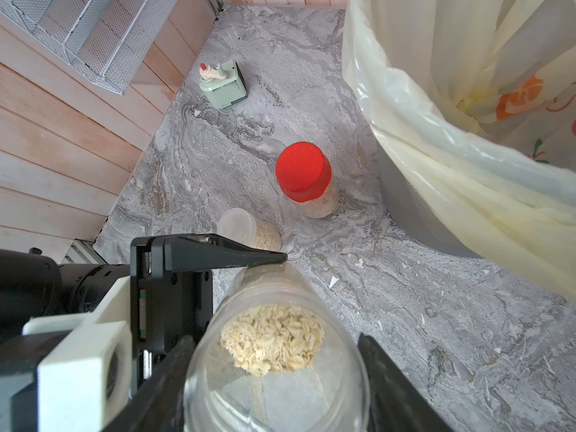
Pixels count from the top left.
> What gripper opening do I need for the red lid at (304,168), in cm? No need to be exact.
roughly 7 cm
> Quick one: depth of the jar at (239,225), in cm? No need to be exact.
roughly 33 cm
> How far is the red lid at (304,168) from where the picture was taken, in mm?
roughly 302 mm
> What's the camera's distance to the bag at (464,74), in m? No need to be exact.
roughly 0.27 m
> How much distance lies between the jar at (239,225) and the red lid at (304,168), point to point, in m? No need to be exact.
roughly 0.11 m
